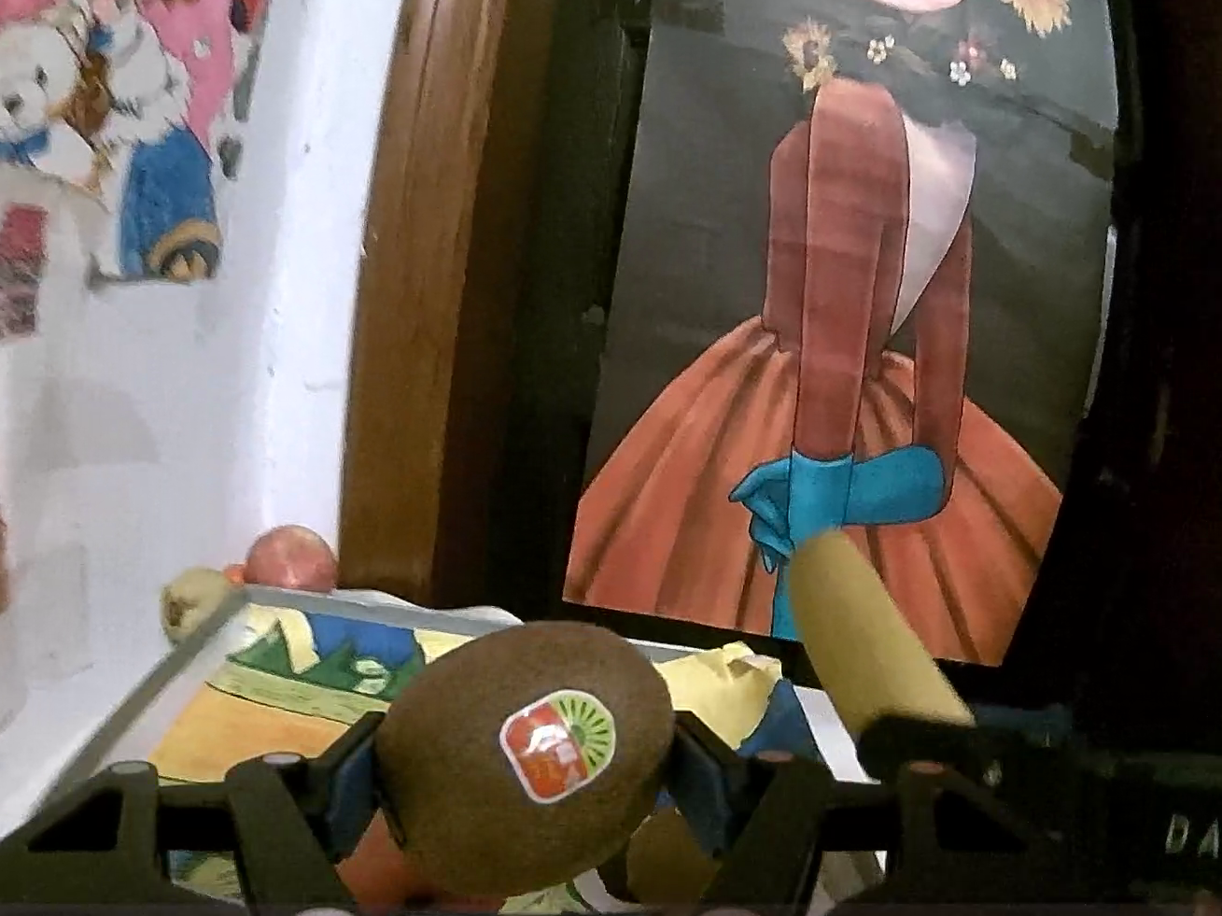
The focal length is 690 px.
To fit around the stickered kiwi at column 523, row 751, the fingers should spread 58 mm.
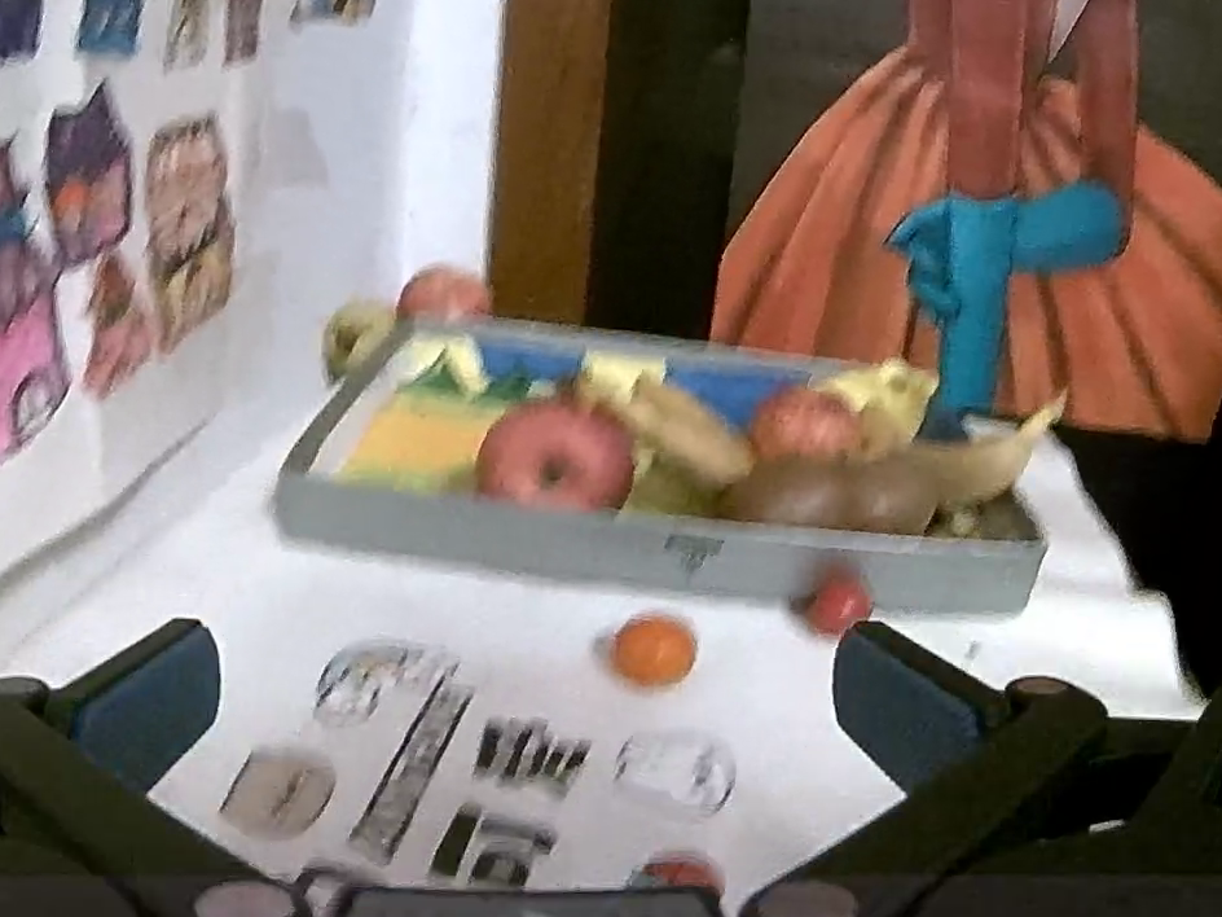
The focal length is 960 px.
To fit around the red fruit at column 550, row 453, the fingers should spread 48 mm.
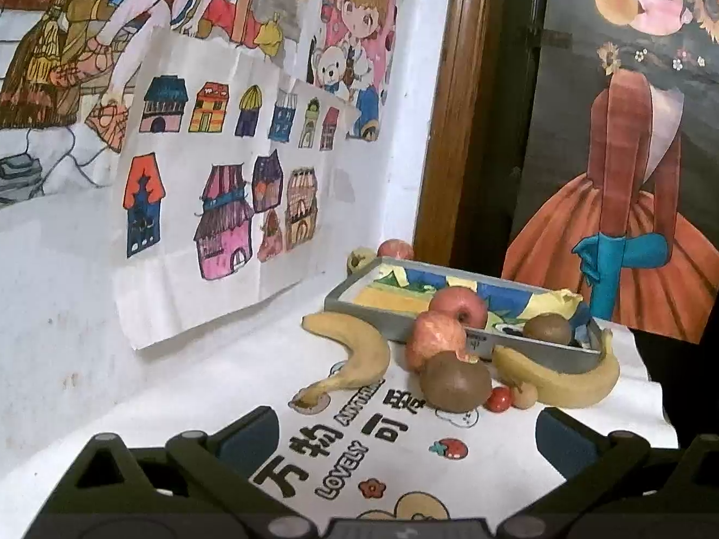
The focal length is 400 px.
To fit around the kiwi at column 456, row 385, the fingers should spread 46 mm.
